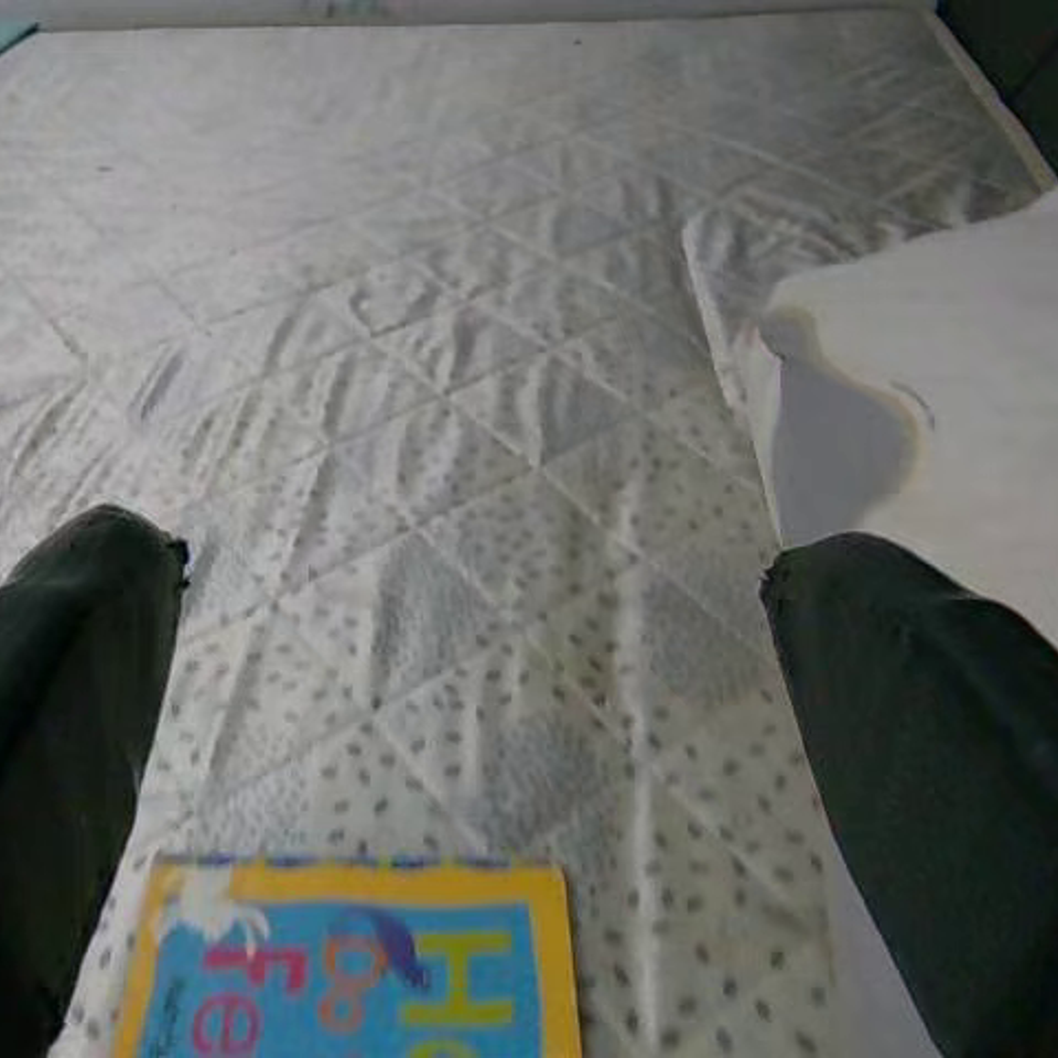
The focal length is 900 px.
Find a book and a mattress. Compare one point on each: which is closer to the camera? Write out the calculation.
Book: at (261, 957), depth ~ 39.1 cm
Mattress: at (329, 298), depth ~ 76.3 cm
Comparison: 39.1 < 76.3
Answer: book
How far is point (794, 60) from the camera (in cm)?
103.6
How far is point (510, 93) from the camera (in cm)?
104.3
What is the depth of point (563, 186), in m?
0.88
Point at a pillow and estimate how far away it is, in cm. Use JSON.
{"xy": [926, 380], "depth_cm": 42.7}
